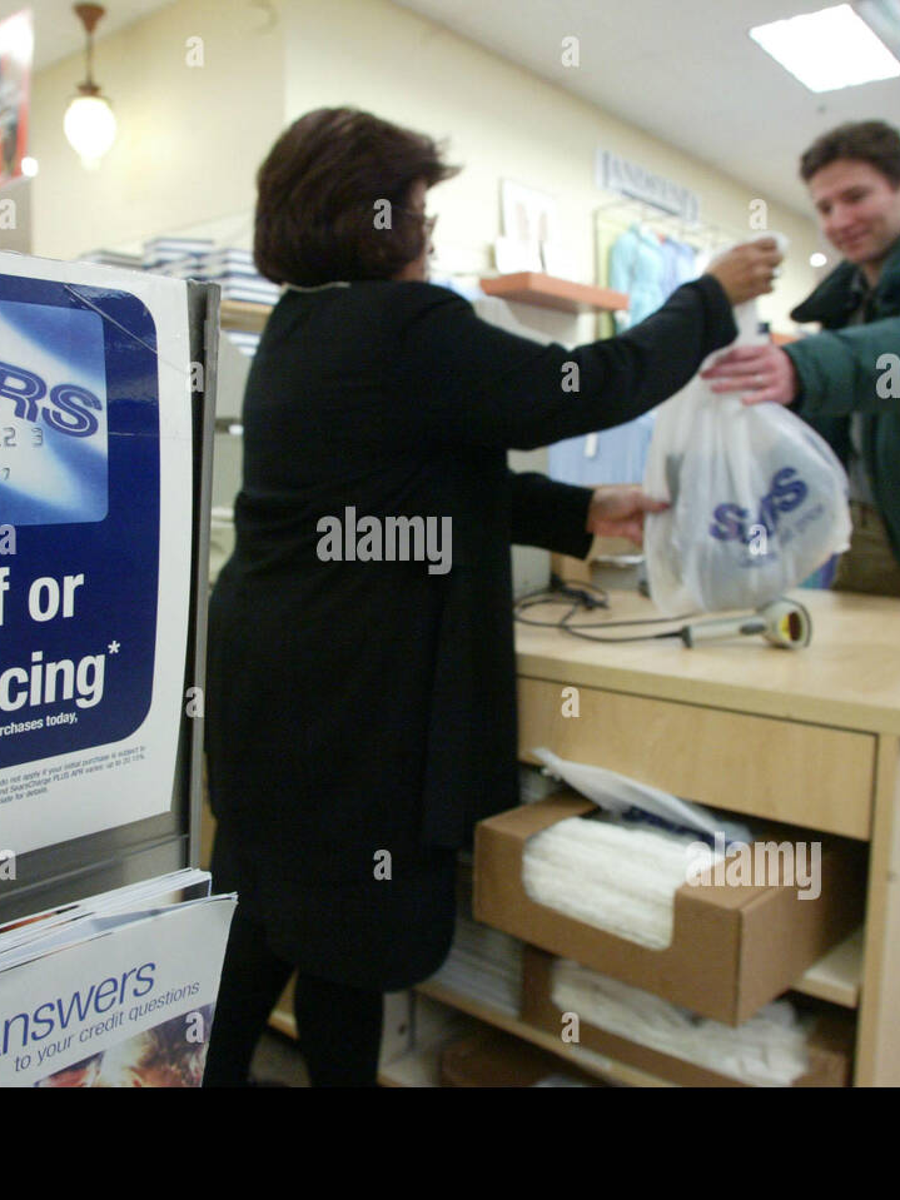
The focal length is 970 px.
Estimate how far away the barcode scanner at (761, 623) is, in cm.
133.8
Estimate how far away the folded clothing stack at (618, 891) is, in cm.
113.6
